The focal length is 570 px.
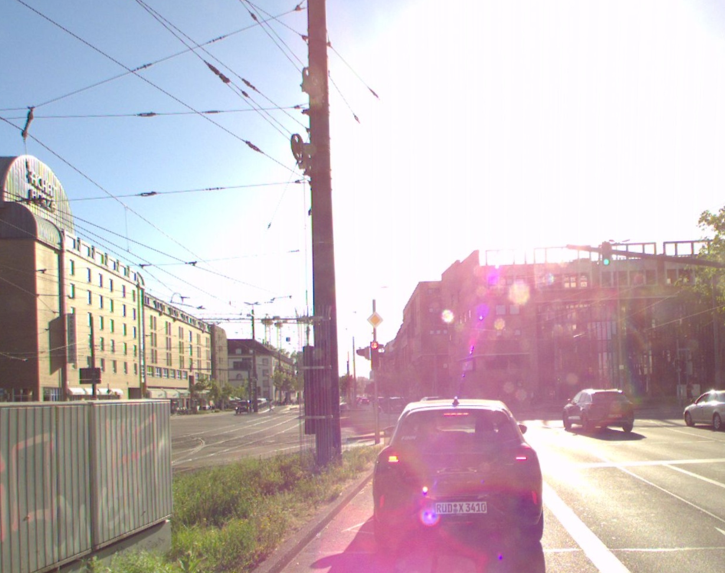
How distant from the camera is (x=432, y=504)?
4930mm

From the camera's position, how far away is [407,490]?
202 inches

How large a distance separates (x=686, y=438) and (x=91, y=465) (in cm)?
1642

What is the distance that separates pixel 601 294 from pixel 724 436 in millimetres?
58811

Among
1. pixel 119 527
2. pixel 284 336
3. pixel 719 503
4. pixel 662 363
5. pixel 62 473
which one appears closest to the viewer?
pixel 62 473

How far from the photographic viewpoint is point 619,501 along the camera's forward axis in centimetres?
691

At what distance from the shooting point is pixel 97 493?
173 inches

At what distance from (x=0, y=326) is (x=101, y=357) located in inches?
632

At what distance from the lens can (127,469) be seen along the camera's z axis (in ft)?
15.6

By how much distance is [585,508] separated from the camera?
6.63 meters

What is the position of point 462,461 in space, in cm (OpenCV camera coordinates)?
(95, 162, 513)

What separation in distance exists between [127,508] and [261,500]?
280cm

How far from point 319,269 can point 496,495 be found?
701 centimetres

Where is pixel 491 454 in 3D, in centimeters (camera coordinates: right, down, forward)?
(123, 156, 514)

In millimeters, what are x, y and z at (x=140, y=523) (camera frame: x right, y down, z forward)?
(-1797, 1949, 4835)

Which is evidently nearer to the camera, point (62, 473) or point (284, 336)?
point (62, 473)

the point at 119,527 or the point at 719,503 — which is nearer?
the point at 119,527

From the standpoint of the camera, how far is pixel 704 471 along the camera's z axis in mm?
8951

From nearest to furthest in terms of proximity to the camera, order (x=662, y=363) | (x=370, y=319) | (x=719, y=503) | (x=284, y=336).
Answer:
1. (x=719, y=503)
2. (x=370, y=319)
3. (x=284, y=336)
4. (x=662, y=363)

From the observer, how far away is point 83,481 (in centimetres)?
421

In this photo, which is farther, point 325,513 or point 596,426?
point 596,426

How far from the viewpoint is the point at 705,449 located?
40.7 feet

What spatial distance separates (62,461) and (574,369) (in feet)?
233
